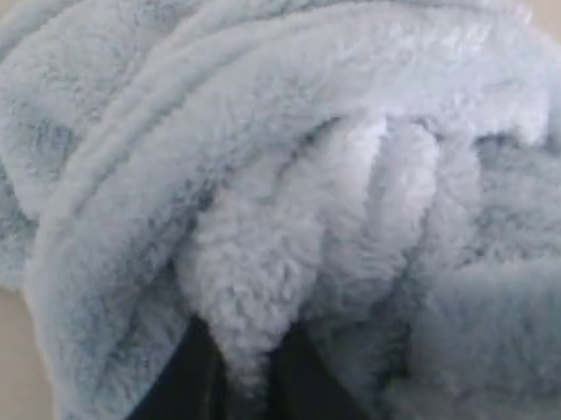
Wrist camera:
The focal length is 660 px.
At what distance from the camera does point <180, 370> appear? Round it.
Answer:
Close to 9 centimetres.
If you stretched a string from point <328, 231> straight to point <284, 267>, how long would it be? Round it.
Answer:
Straight line: 1 centimetre.
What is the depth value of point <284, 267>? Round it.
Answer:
The depth is 11 centimetres.
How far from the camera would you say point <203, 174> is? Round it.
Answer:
Around 11 centimetres.
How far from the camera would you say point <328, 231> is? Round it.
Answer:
That's 11 centimetres.
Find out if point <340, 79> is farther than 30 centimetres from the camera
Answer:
no
